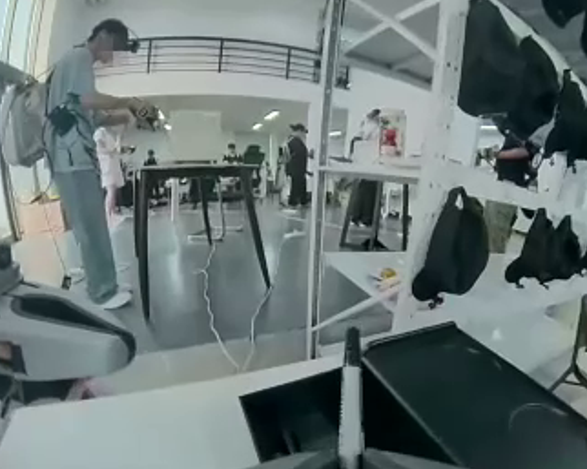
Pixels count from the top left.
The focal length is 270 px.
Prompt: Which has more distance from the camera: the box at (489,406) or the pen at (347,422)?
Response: the box

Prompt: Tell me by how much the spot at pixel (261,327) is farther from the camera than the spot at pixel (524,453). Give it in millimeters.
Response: 1191 mm

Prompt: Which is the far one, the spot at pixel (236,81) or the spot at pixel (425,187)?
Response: the spot at pixel (236,81)

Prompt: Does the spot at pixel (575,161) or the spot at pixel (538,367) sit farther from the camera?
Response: the spot at pixel (538,367)

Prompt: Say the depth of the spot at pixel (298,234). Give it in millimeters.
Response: 3006 mm

